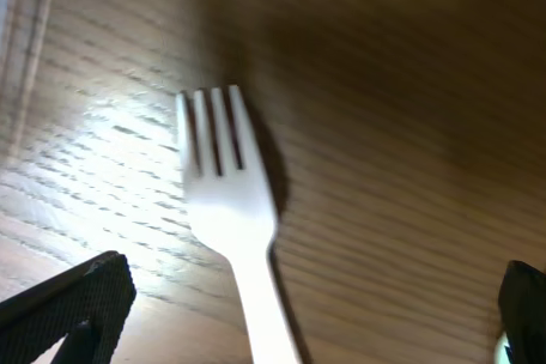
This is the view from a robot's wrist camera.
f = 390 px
jaw tip to the white plastic fork distance: 0.037 m
